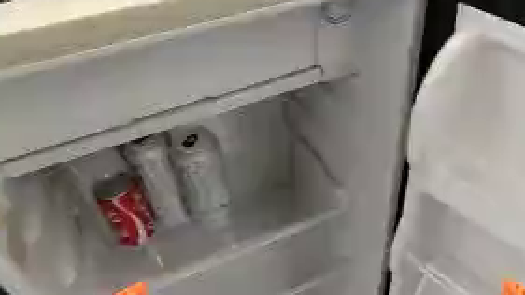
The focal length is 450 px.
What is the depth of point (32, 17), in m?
0.274
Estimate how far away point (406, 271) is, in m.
0.526
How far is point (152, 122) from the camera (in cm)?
46.1
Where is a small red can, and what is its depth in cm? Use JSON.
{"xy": [122, 200], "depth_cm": 58.9}
